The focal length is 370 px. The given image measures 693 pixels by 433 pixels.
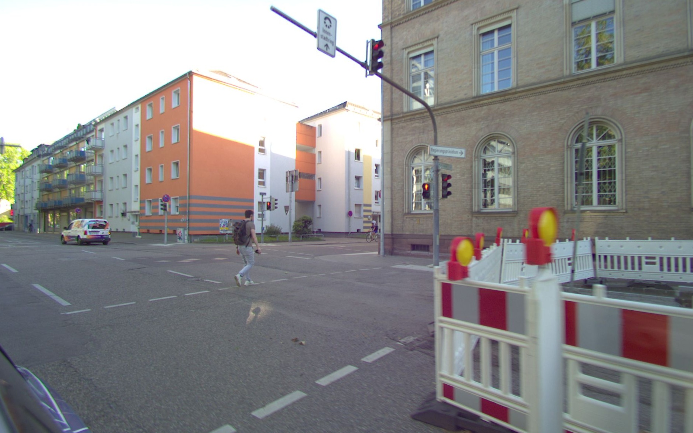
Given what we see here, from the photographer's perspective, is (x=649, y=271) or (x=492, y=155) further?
(x=492, y=155)

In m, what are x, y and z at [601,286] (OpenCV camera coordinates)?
(5.99, 1.61, 8.73)

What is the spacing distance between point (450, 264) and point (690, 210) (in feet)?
22.4

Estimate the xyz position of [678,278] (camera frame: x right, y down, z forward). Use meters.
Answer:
(7.44, 1.35, 8.34)

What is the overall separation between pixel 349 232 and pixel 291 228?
571cm

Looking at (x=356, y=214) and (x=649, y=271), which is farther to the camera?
(x=356, y=214)

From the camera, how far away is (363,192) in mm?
37353

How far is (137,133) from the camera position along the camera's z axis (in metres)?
34.4

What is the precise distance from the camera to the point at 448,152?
496 inches

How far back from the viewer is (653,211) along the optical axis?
34.4 feet

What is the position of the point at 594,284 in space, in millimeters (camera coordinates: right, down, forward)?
(5920, 1578, 8858)

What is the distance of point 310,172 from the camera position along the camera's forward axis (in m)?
38.3

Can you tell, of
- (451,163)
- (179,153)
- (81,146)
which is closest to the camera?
(451,163)

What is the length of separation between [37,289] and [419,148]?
13.0 m

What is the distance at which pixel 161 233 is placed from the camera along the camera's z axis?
3044cm

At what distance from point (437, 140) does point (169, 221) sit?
75.3ft

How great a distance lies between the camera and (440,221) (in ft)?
48.4

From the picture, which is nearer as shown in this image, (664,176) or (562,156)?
(664,176)

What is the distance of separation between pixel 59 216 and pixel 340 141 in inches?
1860

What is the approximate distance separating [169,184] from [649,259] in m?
29.8

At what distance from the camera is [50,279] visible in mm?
9399

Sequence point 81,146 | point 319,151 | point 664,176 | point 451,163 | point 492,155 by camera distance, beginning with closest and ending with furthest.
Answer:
point 664,176, point 451,163, point 492,155, point 319,151, point 81,146

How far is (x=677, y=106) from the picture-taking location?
1019cm
